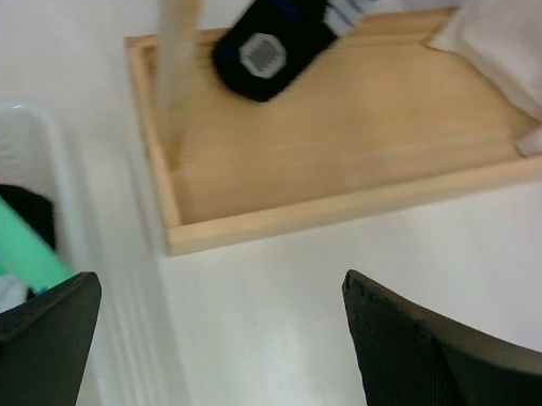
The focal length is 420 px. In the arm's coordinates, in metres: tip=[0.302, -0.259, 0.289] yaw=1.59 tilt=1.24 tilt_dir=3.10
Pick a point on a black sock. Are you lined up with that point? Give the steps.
Black sock: at (307, 9)
Going straight down, the gripper lands at: (174, 347)
Error right in the image ~ 0.101 m
Error up in the image ~ 0.285 m
Image right, in the arm's axes = (cos(yaw), sin(yaw)) = (cos(1.59), sin(1.59)) = (-0.019, 1.000)
Image up, in the arm's axes = (-sin(yaw), cos(yaw)) = (-1.000, -0.019)
Move = error right * image right + error up * image up = 0.101 * (-0.019, 1.000) + 0.285 * (-1.000, -0.019) = (-0.287, 0.096) m
New position = tip + move = (0.302, -0.259) + (-0.287, 0.096) = (0.015, -0.163) m
Distance to move = sqrt((-0.287)**2 + 0.096**2) = 0.303 m
Lined up (within 0.02 m)? 0.303 >= 0.02, so no
